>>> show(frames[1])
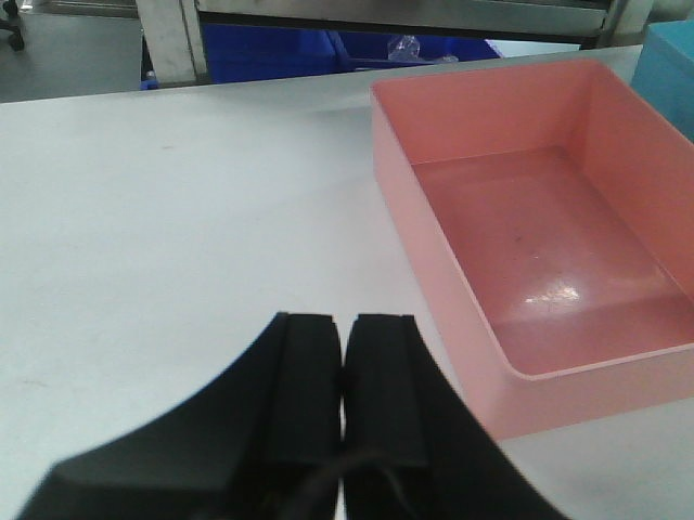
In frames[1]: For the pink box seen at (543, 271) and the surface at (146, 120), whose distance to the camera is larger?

surface at (146, 120)

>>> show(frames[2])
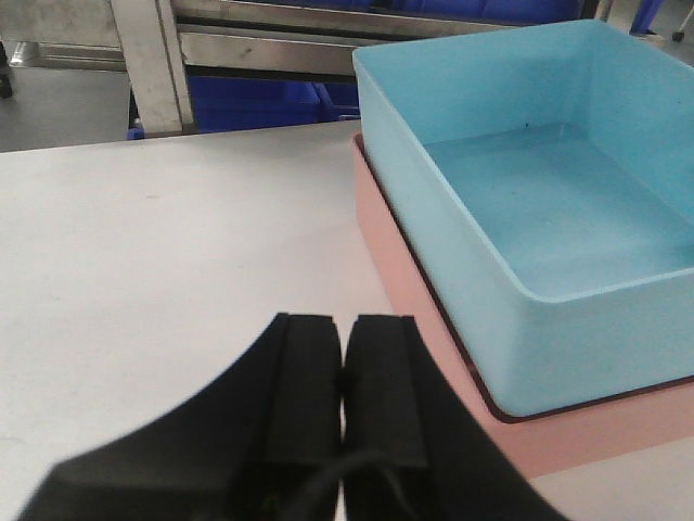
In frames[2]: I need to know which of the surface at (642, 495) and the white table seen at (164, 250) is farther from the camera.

white table seen at (164, 250)

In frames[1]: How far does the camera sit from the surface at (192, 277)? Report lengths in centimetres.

42.5

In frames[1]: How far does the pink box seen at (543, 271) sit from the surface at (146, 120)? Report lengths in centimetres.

40.8

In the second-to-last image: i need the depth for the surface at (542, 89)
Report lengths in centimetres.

50.0

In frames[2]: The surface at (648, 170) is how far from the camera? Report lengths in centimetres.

44.6

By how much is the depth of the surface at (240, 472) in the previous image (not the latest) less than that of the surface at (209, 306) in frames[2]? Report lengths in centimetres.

36.5

